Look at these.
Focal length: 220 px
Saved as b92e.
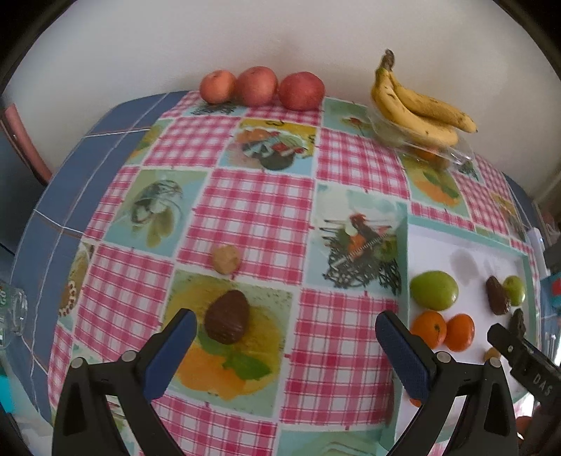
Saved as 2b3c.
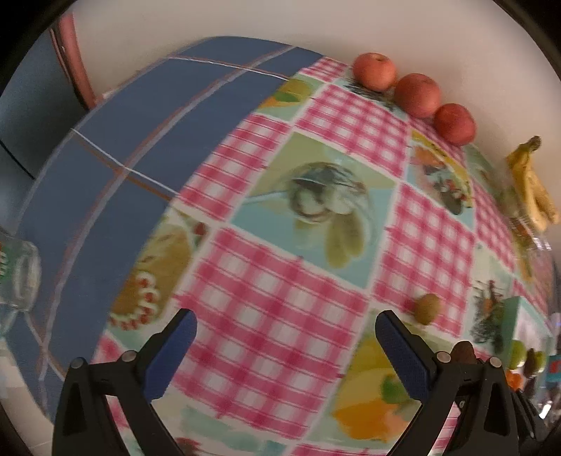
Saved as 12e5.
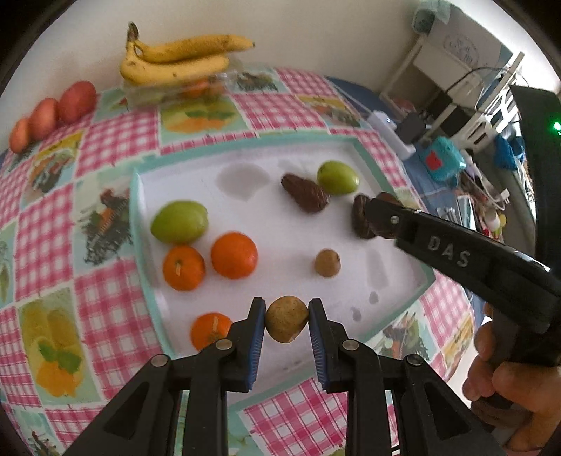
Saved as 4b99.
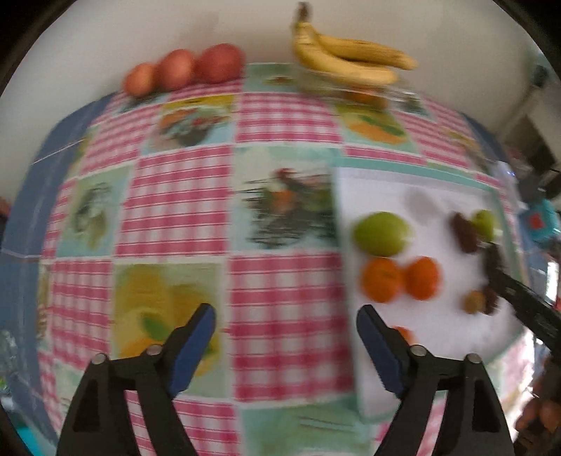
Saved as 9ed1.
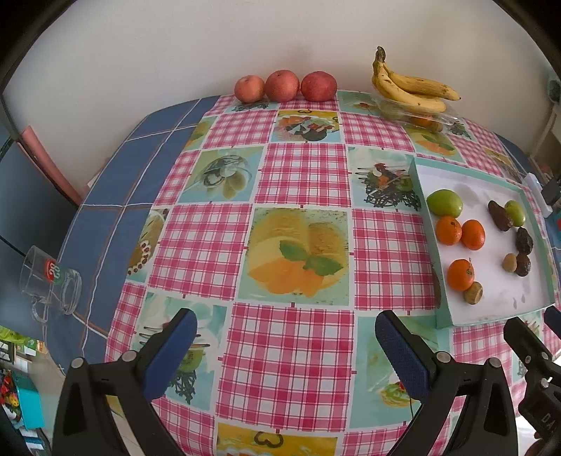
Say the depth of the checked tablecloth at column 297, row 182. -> approx. 28.2 cm
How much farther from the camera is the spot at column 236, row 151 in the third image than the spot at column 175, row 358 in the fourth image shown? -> 15.1 cm
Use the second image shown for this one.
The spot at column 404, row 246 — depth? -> approx. 16.9 cm
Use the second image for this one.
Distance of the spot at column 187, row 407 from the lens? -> approx. 11.0 cm
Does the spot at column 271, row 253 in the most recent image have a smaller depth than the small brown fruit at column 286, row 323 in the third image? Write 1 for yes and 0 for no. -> 0
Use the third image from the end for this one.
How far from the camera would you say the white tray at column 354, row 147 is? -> approx. 28.4 cm
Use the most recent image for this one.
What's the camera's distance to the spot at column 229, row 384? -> approx. 17.3 cm
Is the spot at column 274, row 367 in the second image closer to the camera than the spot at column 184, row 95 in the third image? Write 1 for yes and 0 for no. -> 1
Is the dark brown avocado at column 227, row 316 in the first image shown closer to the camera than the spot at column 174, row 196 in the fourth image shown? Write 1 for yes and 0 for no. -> 1
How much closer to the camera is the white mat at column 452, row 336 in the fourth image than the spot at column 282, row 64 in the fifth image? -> 21.9 cm
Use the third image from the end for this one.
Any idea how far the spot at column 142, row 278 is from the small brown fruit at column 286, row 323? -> approx. 11.3 cm
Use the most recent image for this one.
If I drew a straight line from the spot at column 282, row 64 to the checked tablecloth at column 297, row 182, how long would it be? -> approx. 36.7 cm
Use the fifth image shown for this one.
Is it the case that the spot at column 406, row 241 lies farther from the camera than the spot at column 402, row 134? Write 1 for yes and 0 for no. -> 0
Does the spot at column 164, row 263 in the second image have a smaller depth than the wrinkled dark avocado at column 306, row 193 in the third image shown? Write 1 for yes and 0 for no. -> 1
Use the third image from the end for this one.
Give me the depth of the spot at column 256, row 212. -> approx. 21.5 cm
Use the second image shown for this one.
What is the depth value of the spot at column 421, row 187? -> approx. 19.2 cm
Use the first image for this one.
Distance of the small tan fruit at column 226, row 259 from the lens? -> approx. 17.7 cm
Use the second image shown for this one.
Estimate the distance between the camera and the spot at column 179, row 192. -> approx. 16.0 cm
